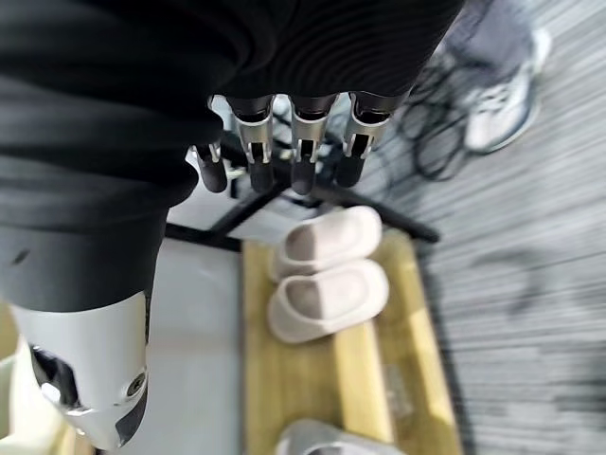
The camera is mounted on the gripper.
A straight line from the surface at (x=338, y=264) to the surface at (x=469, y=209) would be 40.5 centimetres long.
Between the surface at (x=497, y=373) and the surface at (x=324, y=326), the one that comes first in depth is the surface at (x=324, y=326).
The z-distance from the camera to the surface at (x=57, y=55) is 4.1 centimetres.
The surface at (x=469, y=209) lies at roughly 68.3 centimetres from the camera.
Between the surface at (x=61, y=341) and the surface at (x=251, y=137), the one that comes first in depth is the surface at (x=61, y=341).
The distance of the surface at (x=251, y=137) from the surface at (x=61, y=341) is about 11.3 centimetres.
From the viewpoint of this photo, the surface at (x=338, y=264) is 47.7 centimetres away.
